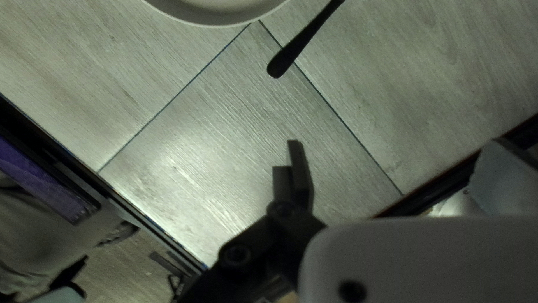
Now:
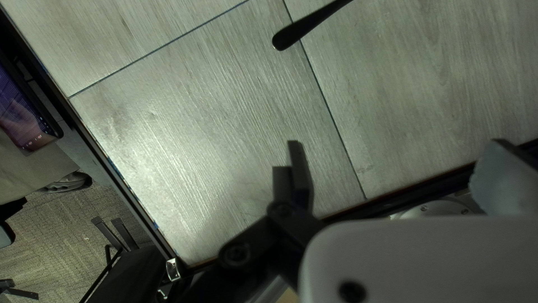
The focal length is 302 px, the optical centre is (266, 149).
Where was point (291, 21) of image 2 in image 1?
[280, 47]
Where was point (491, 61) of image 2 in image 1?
[500, 26]
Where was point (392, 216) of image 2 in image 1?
[434, 207]
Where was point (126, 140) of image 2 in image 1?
[158, 197]
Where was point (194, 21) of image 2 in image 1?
[188, 74]
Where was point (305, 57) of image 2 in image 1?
[304, 77]
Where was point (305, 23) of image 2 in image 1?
[294, 45]
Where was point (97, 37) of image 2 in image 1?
[106, 113]
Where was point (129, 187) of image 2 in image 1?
[171, 236]
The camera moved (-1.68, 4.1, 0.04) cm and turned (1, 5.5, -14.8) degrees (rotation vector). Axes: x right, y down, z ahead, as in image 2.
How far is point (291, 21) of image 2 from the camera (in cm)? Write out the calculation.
Same point in image 1: (280, 47)
Lens distortion: small
Without the rotation = (280, 47) rotated by (-1, -5.5, 14.8) degrees = (276, 56)
Shift in y = 56 - 21 = 35 px
Pixels from centre = 56 - 149 = -93 px
Depth = (focal length * move down - pixels from centre * move ahead) / shift = (302 * 4.1 - (-93) * 0.04) / 35 = (1238.2 - (-3.72)) / 35 = 1241.92 / 35 = 35.5 cm
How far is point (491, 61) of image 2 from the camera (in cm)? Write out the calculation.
Same point in image 1: (500, 26)
Lens distortion: small
Without the rotation = (500, 26) rotated by (-1, -5.5, 14.8) degrees = (477, 96)
Shift in y = 96 - 61 = 35 px
Pixels from centre = 96 - 149 = -53 px
Depth = (focal length * move down - pixels from centre * move ahead) / shift = (302 * 4.1 - (-53) * 0.04) / 35 = (1238.2 - (-2.12)) / 35 = 1240.32 / 35 = 35.4 cm
